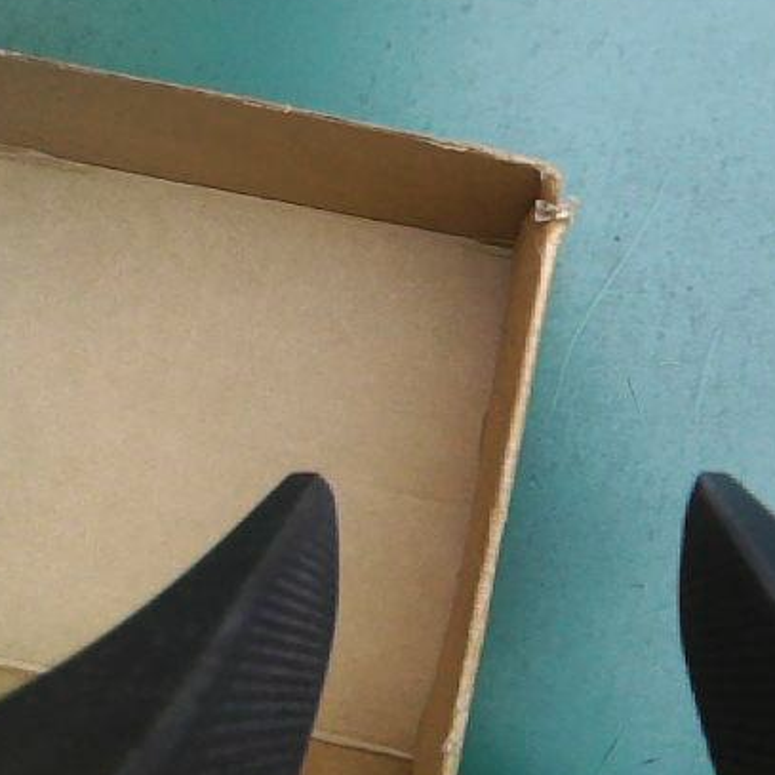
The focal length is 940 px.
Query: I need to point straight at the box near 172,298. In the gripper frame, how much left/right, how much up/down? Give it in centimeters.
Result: Left by 11.5 cm, then down by 4.6 cm
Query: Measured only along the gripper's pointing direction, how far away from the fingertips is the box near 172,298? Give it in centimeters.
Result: About 20.8 cm
